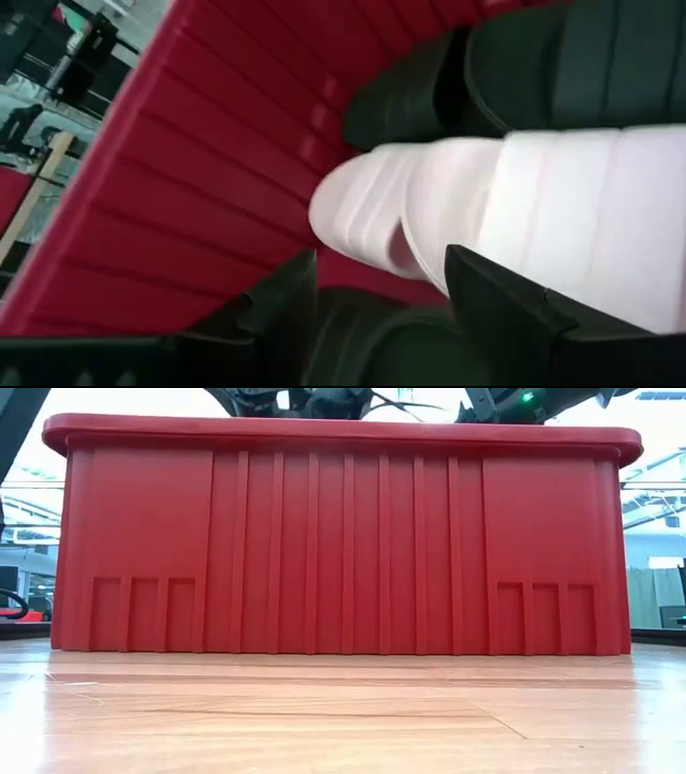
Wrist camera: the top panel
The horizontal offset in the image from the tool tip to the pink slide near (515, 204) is 7.1 cm to the right.
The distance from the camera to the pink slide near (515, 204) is 16.5 cm.
